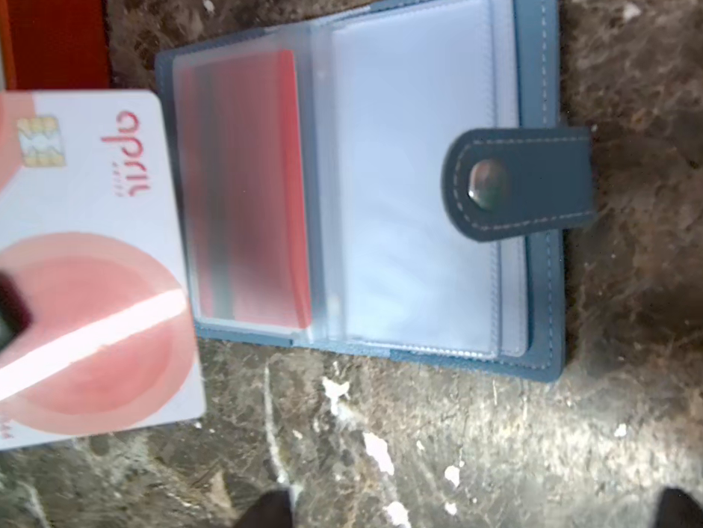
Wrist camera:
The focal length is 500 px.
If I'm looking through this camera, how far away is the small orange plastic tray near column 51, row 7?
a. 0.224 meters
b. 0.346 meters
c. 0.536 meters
a
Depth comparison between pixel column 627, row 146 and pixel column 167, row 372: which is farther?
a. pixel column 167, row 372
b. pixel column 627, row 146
a
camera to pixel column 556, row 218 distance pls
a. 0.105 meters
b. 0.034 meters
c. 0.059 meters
a
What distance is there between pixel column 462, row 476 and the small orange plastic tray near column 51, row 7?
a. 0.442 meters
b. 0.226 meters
b
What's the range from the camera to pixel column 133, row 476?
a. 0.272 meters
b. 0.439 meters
a
